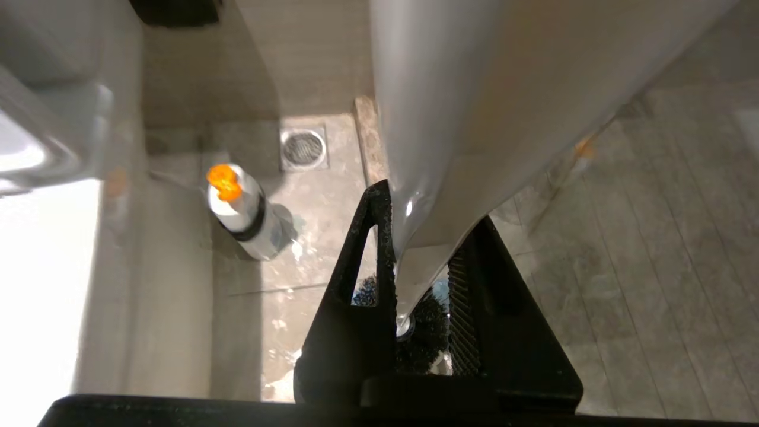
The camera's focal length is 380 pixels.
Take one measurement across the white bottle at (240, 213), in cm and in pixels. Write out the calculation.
Actual size ≈ 7.4 cm
Endpoints: (224, 226), (264, 196)
Size in the image = √((264 - 224)² + (226 - 196)²) = 50 px
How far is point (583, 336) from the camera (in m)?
0.69
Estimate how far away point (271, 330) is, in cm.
66.8
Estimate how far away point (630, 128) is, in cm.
87.3
